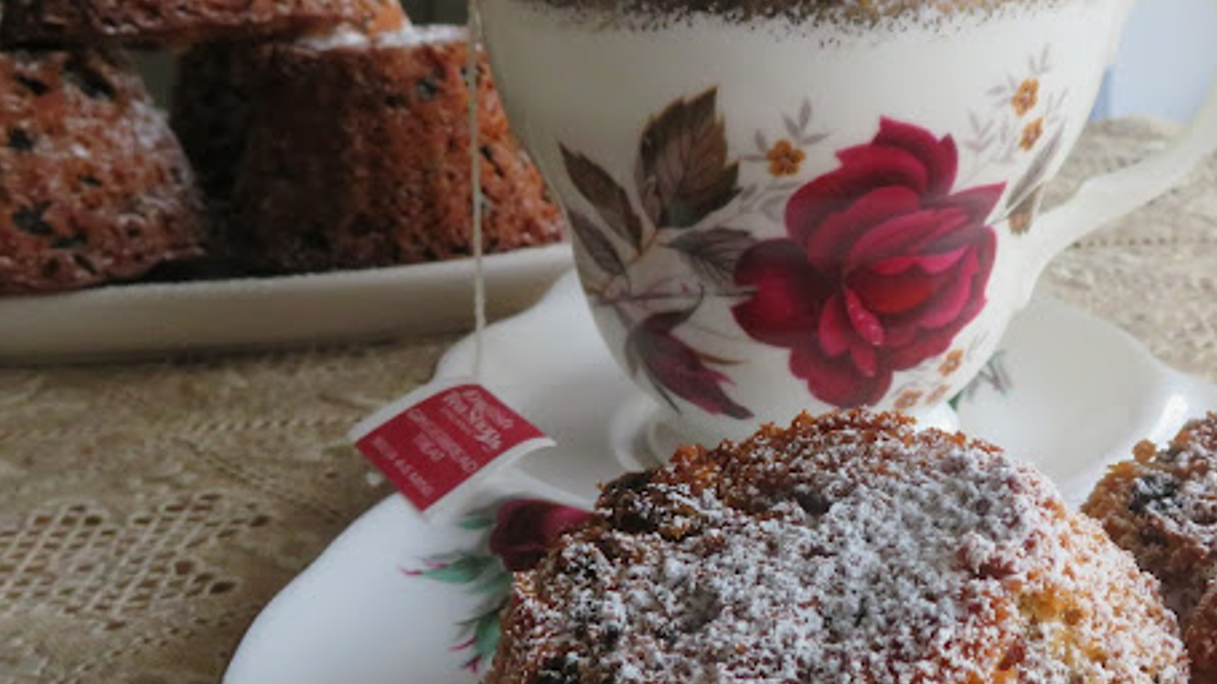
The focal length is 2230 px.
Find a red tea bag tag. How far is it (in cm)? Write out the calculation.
Pixel: (445, 442)
Edge pixels: (362, 455), (544, 434)
Span in pixels = √((544 - 362)² + (455 - 434)²) = 183 px
Actual span ≈ 2.4 cm
Depth = focal length · actual span / span in pixels = 2230 · 2.4 / 183 = 29.2 cm
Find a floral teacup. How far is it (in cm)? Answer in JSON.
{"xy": [825, 132], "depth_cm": 28.2}
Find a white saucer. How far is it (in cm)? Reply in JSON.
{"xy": [1015, 404], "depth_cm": 32.5}
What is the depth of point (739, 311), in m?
0.299
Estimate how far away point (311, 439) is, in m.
0.345
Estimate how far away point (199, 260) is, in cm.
39.1
